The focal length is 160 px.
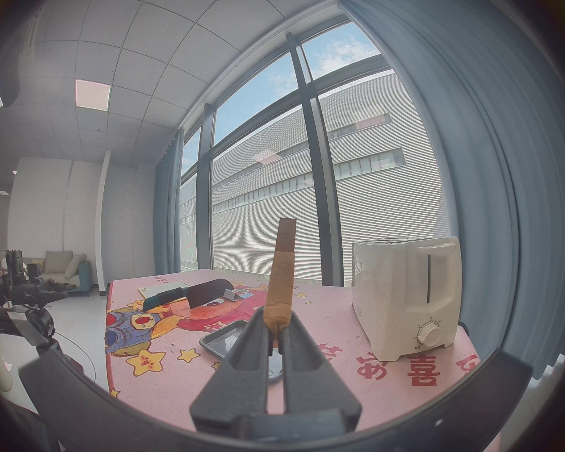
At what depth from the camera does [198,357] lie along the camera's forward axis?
7.31 inches

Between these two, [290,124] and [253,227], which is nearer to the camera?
[290,124]

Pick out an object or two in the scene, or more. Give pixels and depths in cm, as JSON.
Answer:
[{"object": "bread", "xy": [281, 272], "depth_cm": 8.8}, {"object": "toaster", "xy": [406, 294], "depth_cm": 16.0}]

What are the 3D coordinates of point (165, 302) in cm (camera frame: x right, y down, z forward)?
(-27.6, 18.3, 30.4)

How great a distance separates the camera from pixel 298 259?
103.4cm

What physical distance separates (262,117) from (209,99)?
1310 mm

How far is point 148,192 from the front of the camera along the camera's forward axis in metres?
2.869

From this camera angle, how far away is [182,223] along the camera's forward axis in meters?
2.224

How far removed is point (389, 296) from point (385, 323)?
3.7cm

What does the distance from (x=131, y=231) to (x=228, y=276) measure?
11.145ft

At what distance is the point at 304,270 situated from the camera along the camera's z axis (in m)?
1.018

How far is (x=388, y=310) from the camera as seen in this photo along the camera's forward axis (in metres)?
0.164

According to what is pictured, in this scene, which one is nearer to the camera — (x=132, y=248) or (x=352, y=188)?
(x=352, y=188)

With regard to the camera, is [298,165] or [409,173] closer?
[409,173]

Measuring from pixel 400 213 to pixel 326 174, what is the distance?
44.7 centimetres

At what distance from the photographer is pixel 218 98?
1762 millimetres

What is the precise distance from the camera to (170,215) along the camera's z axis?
1966 mm

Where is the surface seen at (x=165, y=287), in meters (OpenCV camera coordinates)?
(-0.467, 0.249, 0.526)
